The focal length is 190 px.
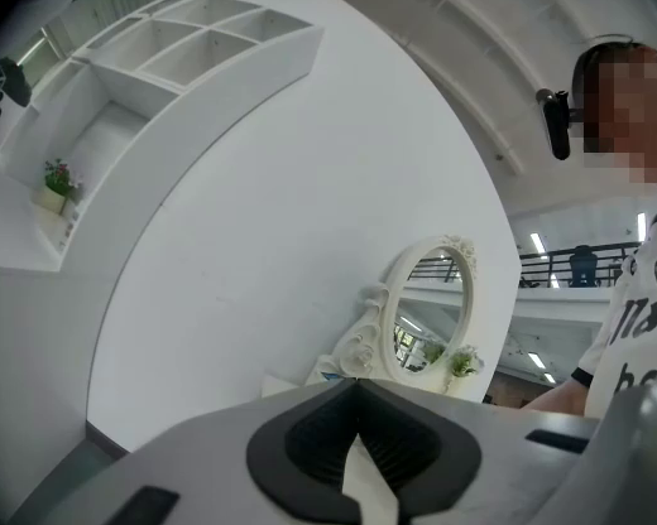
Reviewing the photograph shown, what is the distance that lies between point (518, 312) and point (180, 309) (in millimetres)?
3903

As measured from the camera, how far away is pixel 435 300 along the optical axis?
2.643 feet

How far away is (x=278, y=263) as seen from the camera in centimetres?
60.2

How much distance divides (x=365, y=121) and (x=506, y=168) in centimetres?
461.9

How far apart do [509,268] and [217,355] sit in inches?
65.96

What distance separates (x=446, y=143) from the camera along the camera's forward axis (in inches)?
35.74

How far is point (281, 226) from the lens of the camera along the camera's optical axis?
61.8 centimetres

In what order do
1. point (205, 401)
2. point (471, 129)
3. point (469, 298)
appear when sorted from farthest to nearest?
point (471, 129)
point (469, 298)
point (205, 401)

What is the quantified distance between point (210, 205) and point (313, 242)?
357 millimetres

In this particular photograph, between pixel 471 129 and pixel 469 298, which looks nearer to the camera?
pixel 469 298

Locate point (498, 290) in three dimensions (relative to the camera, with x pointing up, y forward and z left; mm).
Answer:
(-151, 898, -1046)

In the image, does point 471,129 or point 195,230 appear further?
point 471,129

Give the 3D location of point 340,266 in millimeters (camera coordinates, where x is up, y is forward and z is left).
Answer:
(-15, 652, -40)

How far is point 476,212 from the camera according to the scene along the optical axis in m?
0.90

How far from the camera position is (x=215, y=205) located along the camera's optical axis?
57.2 centimetres

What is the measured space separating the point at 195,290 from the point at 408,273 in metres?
0.70

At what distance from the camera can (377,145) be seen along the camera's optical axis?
29.78 inches

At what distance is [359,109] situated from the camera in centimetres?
76.4

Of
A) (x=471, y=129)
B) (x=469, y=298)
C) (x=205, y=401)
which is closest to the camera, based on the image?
(x=205, y=401)

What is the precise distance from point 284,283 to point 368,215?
1.279ft

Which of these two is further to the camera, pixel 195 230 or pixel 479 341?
pixel 479 341

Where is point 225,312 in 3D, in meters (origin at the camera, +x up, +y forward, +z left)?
(-0.144, 0.543, 0.316)

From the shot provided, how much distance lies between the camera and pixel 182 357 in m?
0.49
